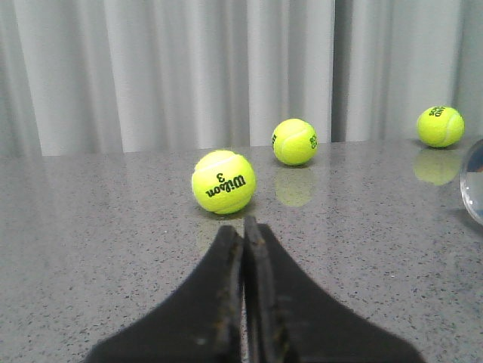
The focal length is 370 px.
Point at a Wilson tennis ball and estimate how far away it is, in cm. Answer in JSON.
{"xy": [440, 124], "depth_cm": 57.2}
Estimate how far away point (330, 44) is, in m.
0.619
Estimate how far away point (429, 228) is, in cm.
34.8
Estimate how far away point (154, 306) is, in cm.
25.7
